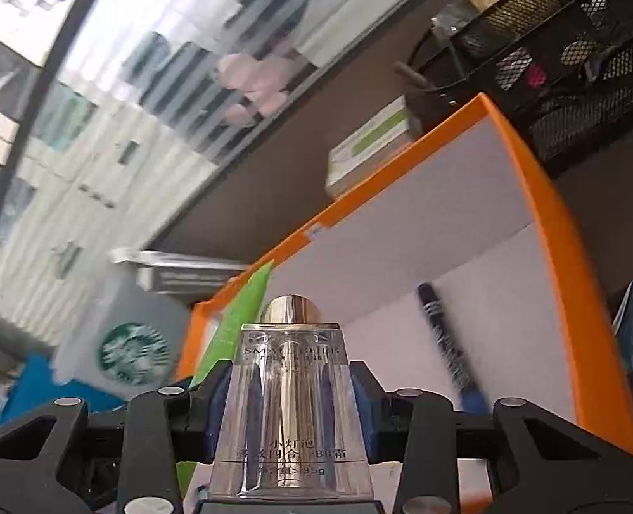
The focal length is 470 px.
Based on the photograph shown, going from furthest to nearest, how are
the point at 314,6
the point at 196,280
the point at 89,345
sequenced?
the point at 196,280, the point at 89,345, the point at 314,6

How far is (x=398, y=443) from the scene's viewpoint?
0.093 metres

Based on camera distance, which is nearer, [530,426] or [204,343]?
[530,426]

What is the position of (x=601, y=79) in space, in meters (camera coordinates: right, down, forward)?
(0.182, -0.111, 0.246)

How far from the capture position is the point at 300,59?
37.8 centimetres

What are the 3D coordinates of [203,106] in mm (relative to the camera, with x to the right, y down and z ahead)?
(-105, -142, 421)

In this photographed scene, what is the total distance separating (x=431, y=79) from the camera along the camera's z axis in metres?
0.305

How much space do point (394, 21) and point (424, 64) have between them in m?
0.062

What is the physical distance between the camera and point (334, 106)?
1.316 feet

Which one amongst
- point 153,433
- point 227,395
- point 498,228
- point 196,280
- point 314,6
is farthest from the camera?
point 196,280

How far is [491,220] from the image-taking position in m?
0.292

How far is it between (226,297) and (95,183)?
0.257 m

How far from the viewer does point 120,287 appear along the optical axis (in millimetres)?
429

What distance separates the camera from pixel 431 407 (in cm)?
9.0

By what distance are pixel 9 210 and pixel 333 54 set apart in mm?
485

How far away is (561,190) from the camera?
288mm

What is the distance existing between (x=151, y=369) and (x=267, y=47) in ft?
1.066

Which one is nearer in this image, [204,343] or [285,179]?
[204,343]

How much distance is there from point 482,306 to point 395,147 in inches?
5.79

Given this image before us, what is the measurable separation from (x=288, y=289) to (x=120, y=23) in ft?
0.904

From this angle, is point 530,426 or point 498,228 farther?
point 498,228

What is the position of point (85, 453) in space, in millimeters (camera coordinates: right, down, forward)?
(-43, 38, 77)

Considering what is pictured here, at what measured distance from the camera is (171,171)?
0.485 metres
